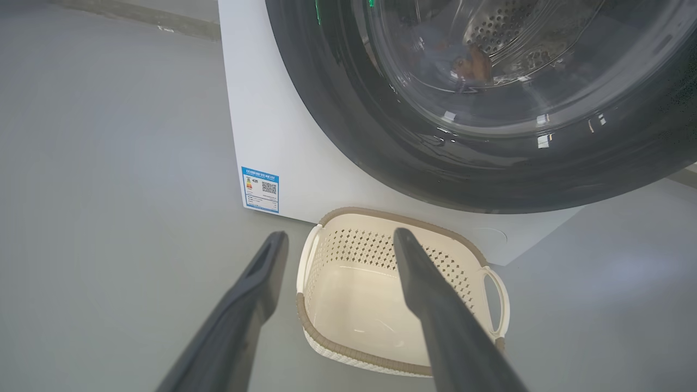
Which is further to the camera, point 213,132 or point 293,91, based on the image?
point 213,132

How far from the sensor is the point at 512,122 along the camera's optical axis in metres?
0.33

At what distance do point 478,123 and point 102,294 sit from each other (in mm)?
600

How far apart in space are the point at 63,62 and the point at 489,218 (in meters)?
1.20

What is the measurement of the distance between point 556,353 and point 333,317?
41.6 centimetres

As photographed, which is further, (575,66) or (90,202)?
(90,202)

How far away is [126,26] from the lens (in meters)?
0.96

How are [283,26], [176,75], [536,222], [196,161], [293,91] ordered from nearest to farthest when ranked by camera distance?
1. [283,26]
2. [293,91]
3. [536,222]
4. [196,161]
5. [176,75]

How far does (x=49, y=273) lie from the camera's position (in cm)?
40.1

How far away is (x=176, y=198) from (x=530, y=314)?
2.424 ft

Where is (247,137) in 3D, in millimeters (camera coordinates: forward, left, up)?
(409, 151, 81)

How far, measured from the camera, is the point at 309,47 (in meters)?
0.27

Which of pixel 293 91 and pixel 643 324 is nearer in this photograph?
pixel 293 91

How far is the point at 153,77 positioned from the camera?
0.79 m

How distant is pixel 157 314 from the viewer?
0.40 meters

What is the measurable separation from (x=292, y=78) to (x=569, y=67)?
0.33 meters

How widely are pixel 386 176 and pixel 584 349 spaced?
20.83 inches

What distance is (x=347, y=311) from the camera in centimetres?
46.9

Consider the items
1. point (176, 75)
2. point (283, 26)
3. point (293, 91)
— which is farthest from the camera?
point (176, 75)

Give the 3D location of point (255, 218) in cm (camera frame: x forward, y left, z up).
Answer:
(54.7, 18.6, -5.5)

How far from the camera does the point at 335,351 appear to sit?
30.4 centimetres

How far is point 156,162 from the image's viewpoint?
586 millimetres

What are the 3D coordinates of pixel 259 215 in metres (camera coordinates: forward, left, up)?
(0.553, 0.180, -0.050)
